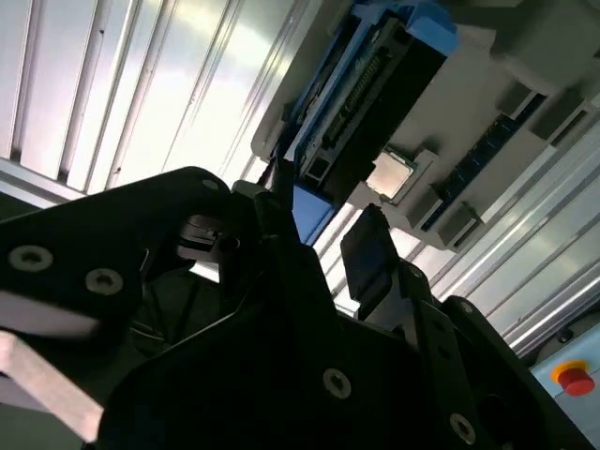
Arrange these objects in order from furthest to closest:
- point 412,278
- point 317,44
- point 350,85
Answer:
point 317,44 → point 350,85 → point 412,278

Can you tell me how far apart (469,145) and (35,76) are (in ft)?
1.13

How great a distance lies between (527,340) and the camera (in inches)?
16.73

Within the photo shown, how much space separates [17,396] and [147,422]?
0.109ft

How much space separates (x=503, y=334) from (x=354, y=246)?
0.37 metres

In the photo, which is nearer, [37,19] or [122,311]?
[122,311]

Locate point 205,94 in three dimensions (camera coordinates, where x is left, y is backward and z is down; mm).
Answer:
(72, -288, -100)

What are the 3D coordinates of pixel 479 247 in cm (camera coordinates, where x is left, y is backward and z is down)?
(-17.5, -35.7, 2.3)

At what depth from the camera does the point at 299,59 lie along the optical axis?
268mm

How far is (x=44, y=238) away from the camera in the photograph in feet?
0.22

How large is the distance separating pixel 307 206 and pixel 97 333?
102 millimetres

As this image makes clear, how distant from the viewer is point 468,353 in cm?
10.1

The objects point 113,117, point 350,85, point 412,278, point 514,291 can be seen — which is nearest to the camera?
point 412,278

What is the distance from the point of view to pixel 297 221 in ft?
0.52

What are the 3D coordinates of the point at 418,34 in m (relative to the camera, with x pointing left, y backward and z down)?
(-0.038, -0.117, -0.060)

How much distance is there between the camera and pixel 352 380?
0.07 meters

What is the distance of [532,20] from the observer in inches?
5.12

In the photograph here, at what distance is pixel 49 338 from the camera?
6.1 cm

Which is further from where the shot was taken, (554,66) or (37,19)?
(37,19)

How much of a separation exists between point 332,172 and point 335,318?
0.272ft

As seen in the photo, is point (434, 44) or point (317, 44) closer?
point (434, 44)

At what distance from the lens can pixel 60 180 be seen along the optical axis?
1.089ft

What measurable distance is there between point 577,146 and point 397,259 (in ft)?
0.90
